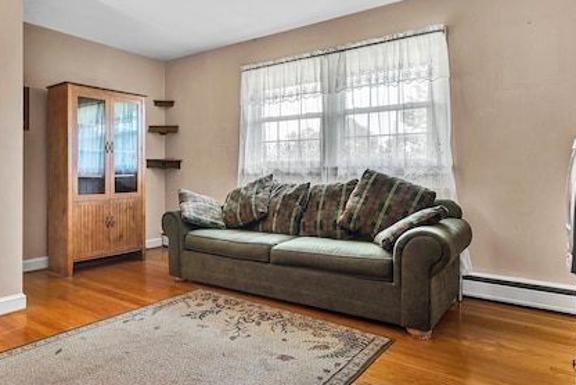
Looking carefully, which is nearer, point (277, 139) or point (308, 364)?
point (308, 364)

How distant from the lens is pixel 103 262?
165 inches

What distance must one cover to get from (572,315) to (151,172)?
14.3 feet

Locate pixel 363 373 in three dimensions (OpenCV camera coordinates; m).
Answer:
(0.36, 0.91, 2.17)

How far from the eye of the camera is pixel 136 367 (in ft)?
6.65

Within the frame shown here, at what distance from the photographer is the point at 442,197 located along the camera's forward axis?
3560mm

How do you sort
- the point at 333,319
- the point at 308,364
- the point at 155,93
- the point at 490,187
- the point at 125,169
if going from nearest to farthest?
1. the point at 308,364
2. the point at 333,319
3. the point at 490,187
4. the point at 125,169
5. the point at 155,93

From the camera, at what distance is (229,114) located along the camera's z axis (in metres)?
4.73

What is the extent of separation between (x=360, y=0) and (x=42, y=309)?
11.8ft

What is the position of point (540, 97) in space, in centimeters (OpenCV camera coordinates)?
(179, -70, 322)

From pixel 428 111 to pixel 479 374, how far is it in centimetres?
208

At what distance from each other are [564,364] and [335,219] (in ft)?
5.54

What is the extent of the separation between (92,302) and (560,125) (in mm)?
3669

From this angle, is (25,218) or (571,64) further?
(25,218)

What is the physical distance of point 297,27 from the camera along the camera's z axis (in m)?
4.20

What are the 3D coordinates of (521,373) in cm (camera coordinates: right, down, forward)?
(114, 90, 228)

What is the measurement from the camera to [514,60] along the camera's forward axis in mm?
3291

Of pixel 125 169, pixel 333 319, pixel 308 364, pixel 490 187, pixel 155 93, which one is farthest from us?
pixel 155 93

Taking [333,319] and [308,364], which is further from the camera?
[333,319]

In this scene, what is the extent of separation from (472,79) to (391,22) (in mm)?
866

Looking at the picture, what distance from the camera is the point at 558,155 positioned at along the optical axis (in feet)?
10.5

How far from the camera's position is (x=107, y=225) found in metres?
4.02

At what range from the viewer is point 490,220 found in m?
3.44
